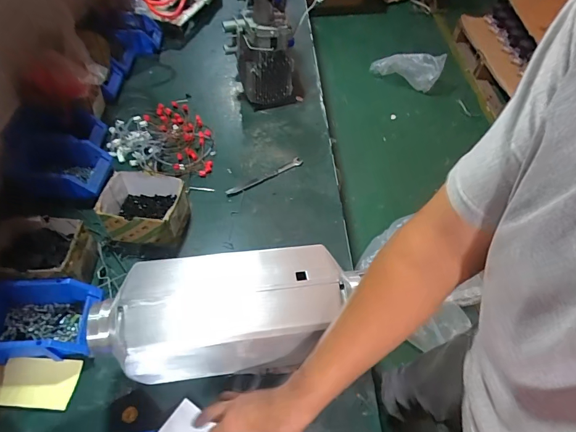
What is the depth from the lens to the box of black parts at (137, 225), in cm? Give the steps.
Opposite edges: (94, 208), (190, 208)
Physical size parallel to the image plane: about 19.5 cm
Apparent size = 190 - 94 = 96 px
Focal length: about 370 px
Depth = focal length * physical size / apparent size = 370 * 19.5 / 96 = 75.2 cm
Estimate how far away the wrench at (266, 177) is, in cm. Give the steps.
Opposite edges: (226, 195), (301, 159)
Physical size parallel to the image plane: about 19.9 cm
Apparent size = sqrt((301 - 226)^2 + (195 - 159)^2) = 83 px
Depth = focal length * physical size / apparent size = 370 * 19.9 / 83 = 88.7 cm
